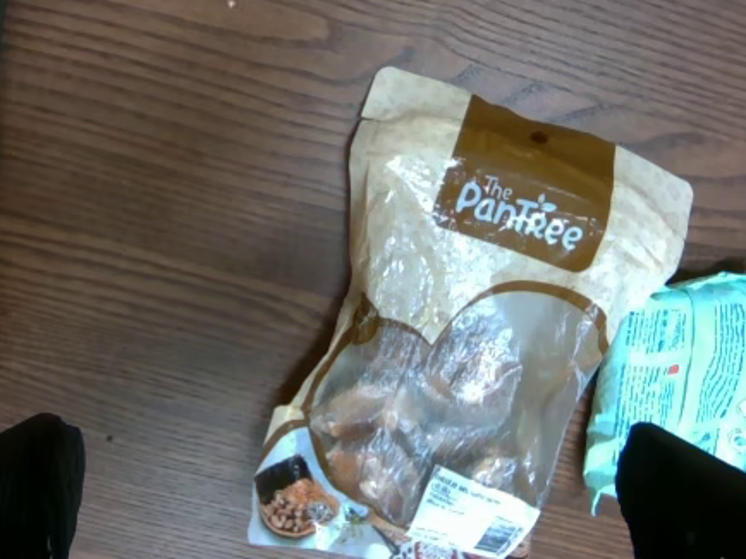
If the tan-and-brown snack pouch were in the middle of the frame, which direction, right or left, would the camera turn to put the teal packet at (683, 367) there instead? right
Keeping the teal packet at (683, 367) visible while masking the tan-and-brown snack pouch, from which side of the image should a card slide in: right or left? left
